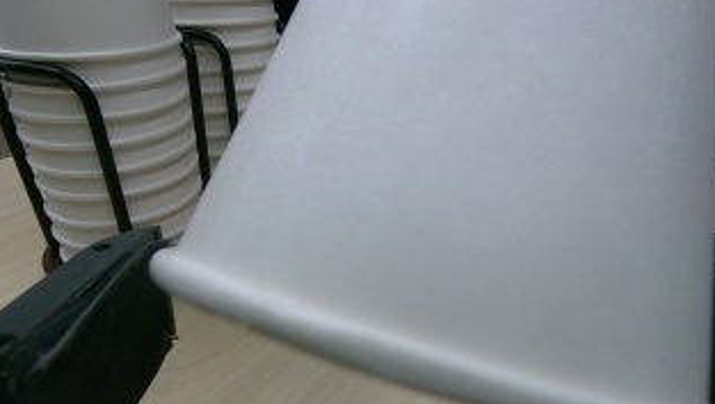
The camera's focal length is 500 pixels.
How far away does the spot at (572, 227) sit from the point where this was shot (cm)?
6.2 cm
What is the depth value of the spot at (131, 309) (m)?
0.080 m
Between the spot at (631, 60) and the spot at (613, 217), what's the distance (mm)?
22 mm
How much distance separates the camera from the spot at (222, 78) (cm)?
31.1 cm
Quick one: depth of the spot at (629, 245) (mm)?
63 mm
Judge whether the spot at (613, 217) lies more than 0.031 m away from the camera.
yes
